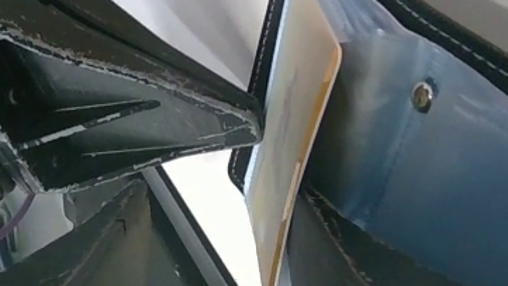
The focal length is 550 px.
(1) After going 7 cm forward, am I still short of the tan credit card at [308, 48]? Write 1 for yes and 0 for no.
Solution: 0
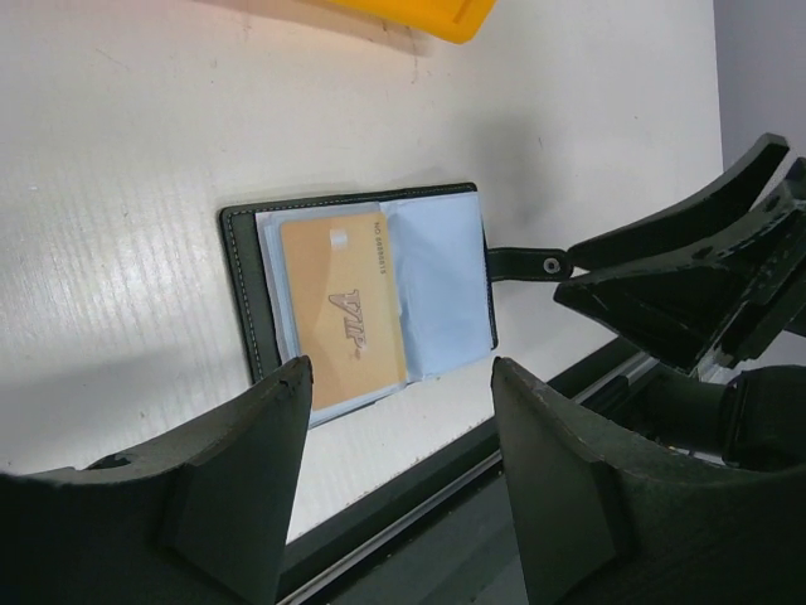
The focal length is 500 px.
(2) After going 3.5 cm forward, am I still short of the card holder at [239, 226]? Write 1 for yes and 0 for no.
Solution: 1
